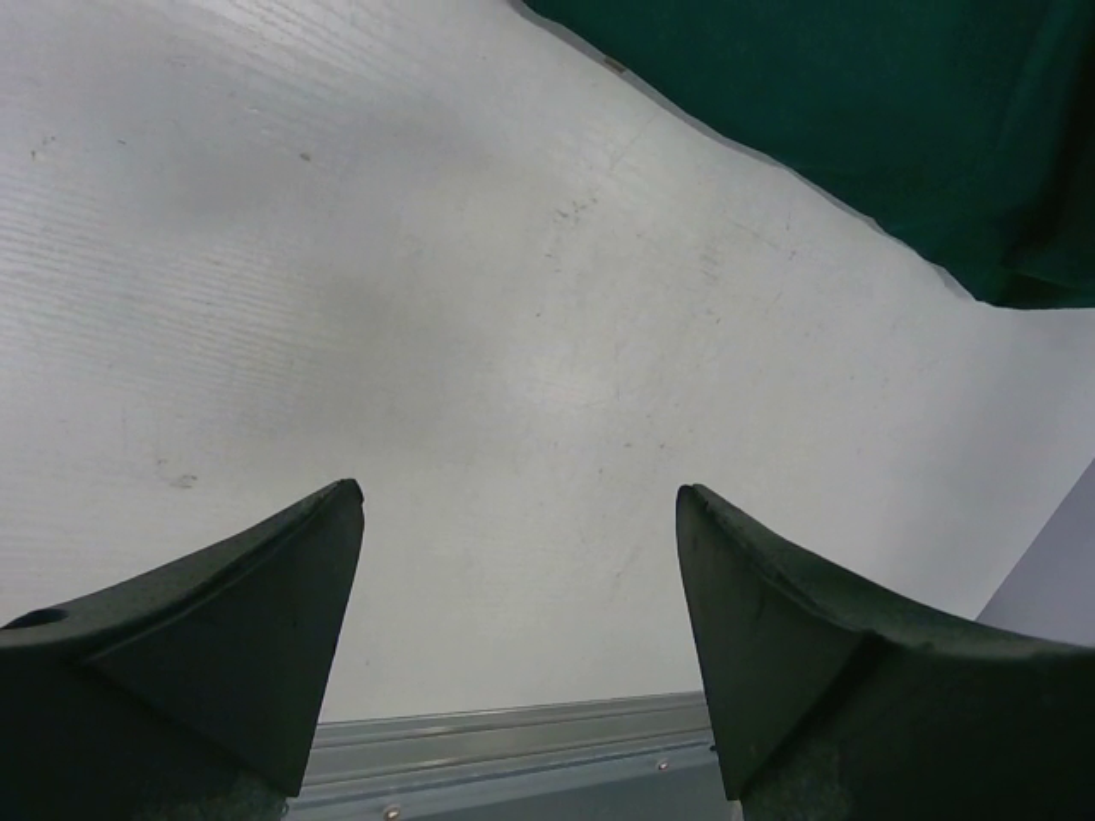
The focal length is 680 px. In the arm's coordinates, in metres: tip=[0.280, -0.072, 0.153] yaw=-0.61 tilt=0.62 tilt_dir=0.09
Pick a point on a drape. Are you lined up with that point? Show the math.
Drape: at (890, 120)
Spot straight below the gripper: (365, 309)
Gap right in the picture: about 0.218 m
Gap up in the picture: about 0.061 m
Picture right, in the arm's axes = (cos(yaw), sin(yaw)) = (cos(-0.61), sin(-0.61)) = (0.820, -0.573)
Picture up, in the arm's axes = (-sin(yaw), cos(yaw)) = (0.573, 0.820)
Move = gap right * picture right + gap up * picture up = 0.218 * (0.820, -0.573) + 0.061 * (0.573, 0.820) = (0.214, -0.075) m
Target = tip + move = (0.280, -0.072) + (0.214, -0.075) = (0.494, -0.147) m
Length of the move = sqrt(0.214^2 + (-0.075)^2) = 0.227 m
Lined up (within 0.02 m)? 0.227 >= 0.02, so no
